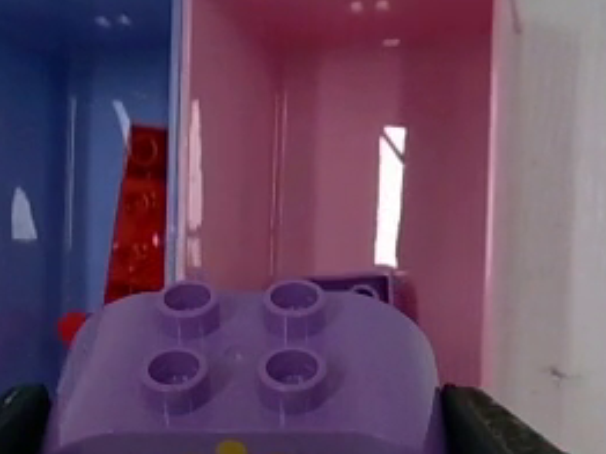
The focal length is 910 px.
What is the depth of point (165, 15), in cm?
24.6
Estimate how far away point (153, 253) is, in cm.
26.7
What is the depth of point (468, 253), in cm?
25.8
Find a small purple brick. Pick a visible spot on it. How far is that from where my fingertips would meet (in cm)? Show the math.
Where the fingertips would meet: pixel (241, 406), depth ≈ 14.9 cm
Small purple brick: pixel (241, 450), depth ≈ 12.0 cm
Forward = object depth − fingertip depth = 12.0 − 14.9 = -2.9 cm
Right of the fingertips ≈ 0.1 cm
Down from the fingertips ≈ 0.3 cm
Total distance = √(forward² + right² + down²) = √((-2.9)² + 0.1² + 0.3²) = 2.9 cm
